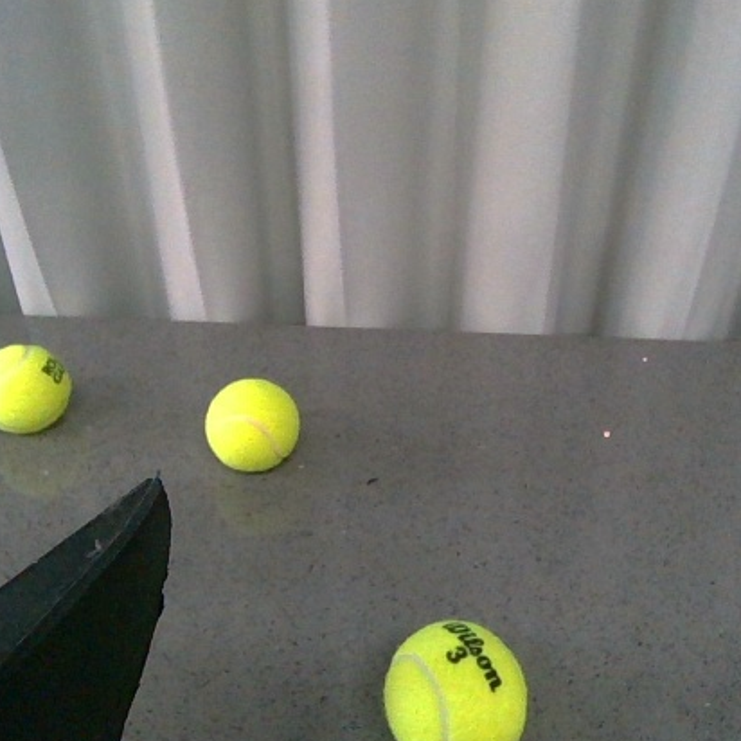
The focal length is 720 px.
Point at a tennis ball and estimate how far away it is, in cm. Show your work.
Location: (455, 680)
Edge pixels: (385, 693), (526, 693)
Apparent span = 526 − 385 = 141 px
Physical span ≈ 6.5 cm
Depth = focal length × physical span / apparent span = 720 × 6.5 / 141 = 33.2 cm
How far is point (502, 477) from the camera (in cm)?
52.8
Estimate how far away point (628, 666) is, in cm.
39.4
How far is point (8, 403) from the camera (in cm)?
52.7
